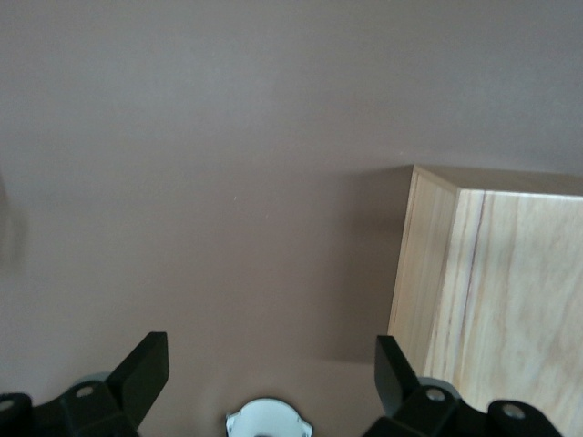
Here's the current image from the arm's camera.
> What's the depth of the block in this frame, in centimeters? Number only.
44.1
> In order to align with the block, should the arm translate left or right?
right
